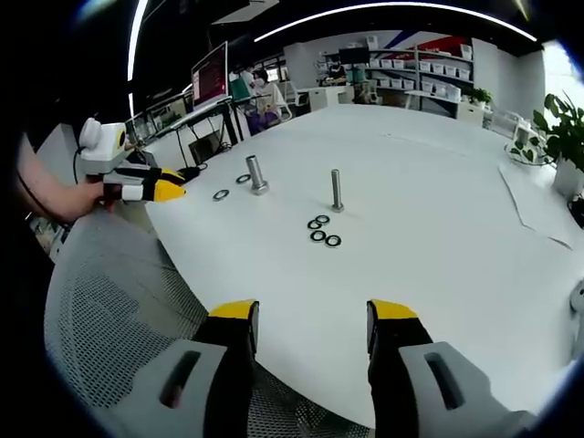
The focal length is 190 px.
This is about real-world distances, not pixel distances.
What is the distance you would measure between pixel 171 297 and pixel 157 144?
2384 mm

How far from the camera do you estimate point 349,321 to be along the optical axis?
0.495ft

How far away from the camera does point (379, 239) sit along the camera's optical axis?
216 millimetres

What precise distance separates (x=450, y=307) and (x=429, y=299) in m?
0.026

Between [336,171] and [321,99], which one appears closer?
[336,171]

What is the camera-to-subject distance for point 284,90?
3.169 metres

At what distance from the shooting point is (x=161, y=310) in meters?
0.178

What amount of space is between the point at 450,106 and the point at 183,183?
463.7cm

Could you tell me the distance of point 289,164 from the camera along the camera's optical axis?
0.415m

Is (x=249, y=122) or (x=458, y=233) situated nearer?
(x=458, y=233)

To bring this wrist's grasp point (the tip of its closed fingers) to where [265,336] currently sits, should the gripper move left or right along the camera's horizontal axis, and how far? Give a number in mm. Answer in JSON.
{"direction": "left", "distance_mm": 46}

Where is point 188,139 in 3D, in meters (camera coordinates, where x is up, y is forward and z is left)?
(0.908, 1.788, 1.323)

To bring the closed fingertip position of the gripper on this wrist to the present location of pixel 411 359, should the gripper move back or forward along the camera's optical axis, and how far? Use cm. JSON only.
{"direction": "back", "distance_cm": 7.9}

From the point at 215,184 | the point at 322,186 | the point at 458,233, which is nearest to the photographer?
the point at 458,233

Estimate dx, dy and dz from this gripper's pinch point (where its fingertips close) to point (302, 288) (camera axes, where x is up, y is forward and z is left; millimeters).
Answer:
(-16, 58, 13)

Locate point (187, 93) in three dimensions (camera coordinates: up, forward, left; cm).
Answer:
(337.5, 368.1, 314.5)

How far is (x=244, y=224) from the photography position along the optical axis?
279mm

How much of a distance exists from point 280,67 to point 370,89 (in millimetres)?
3130

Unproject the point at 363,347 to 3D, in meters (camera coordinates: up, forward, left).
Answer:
(-0.108, 0.130, -0.050)

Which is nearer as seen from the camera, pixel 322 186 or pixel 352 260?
pixel 352 260

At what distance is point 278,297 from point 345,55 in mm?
4467

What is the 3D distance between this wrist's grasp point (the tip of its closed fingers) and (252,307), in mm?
52

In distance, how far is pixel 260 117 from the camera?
7.390 feet

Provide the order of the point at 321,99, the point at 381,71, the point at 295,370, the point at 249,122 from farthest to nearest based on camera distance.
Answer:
the point at 381,71
the point at 321,99
the point at 249,122
the point at 295,370

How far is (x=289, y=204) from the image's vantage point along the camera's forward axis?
298 millimetres

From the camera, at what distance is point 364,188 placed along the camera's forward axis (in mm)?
299

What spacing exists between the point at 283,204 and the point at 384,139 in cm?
36.3
